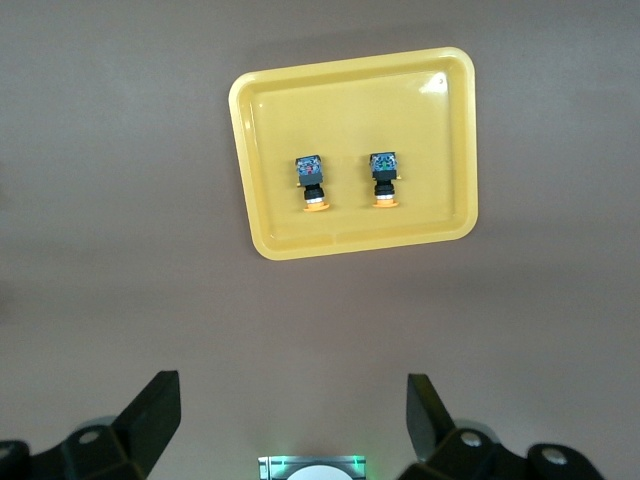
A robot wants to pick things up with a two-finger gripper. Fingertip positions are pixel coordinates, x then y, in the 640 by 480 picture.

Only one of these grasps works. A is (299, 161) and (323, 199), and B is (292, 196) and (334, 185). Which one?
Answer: B

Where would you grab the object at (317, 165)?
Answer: [[294, 186], [330, 179]]

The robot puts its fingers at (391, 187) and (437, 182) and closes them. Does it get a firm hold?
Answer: No

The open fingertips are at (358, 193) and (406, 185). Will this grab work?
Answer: Yes

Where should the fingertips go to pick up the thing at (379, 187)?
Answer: [[363, 181], [400, 177]]

